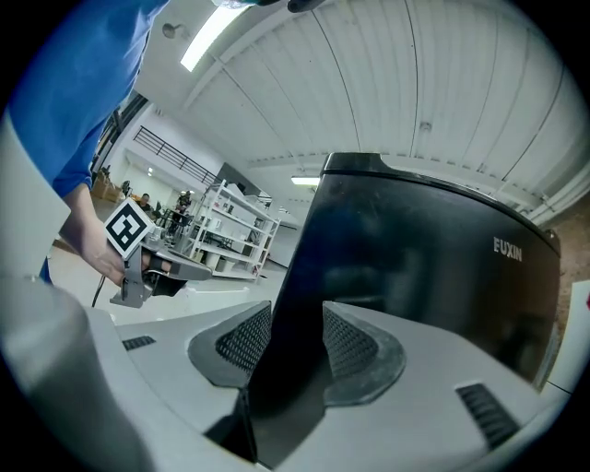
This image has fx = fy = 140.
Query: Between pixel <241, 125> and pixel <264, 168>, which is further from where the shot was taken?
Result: Pixel <264, 168>
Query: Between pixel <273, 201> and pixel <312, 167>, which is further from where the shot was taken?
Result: Pixel <273, 201>
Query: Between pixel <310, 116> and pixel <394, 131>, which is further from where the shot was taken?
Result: Pixel <310, 116>
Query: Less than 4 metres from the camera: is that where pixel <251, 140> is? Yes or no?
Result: Yes
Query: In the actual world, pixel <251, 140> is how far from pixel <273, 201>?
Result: Approx. 2.36 metres
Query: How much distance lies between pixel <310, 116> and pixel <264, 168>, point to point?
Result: Approx. 1.73 metres
